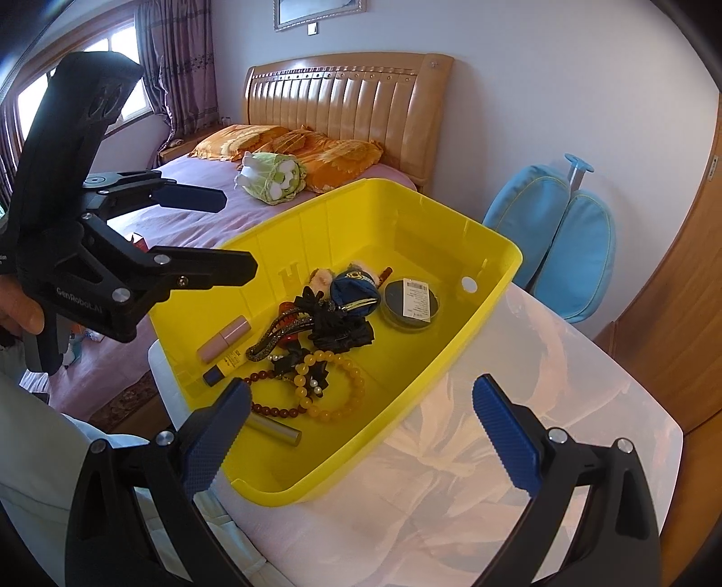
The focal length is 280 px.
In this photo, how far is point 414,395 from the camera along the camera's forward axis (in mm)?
159

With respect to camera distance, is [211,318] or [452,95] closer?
[211,318]

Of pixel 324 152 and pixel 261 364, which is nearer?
pixel 261 364

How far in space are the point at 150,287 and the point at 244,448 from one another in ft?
0.710

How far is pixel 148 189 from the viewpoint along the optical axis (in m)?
0.132

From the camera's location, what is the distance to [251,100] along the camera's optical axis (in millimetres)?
1596

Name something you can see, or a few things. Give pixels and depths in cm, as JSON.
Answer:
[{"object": "desk", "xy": [564, 384], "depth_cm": 28.0}]

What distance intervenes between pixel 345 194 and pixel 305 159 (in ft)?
3.069

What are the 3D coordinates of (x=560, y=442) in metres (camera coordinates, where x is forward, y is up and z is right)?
(0.062, -0.045, 0.062)

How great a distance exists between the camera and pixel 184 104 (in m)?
1.801

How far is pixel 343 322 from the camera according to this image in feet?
0.981

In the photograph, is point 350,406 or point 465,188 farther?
point 465,188

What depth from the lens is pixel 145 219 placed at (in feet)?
3.169

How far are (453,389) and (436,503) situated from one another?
0.418 feet

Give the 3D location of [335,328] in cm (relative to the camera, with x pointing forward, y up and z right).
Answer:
(29.2, -2.9, -3.0)

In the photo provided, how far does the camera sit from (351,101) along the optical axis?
3.604 ft

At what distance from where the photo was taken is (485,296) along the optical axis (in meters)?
0.331

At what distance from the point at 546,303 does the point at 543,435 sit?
816 mm
